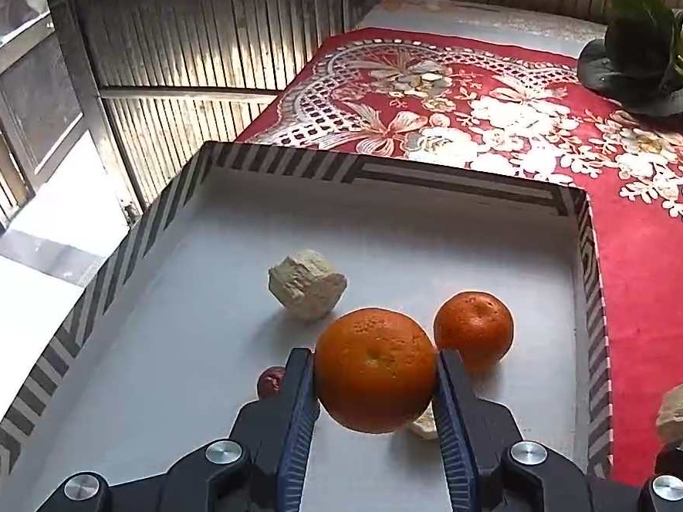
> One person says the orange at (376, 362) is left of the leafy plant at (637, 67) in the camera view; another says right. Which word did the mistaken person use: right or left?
right
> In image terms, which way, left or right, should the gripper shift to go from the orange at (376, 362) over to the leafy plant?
right
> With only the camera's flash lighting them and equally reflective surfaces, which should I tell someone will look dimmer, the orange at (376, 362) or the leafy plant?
the leafy plant
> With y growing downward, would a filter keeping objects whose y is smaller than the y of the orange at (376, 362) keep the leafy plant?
yes
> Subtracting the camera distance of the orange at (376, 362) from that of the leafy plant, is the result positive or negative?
positive
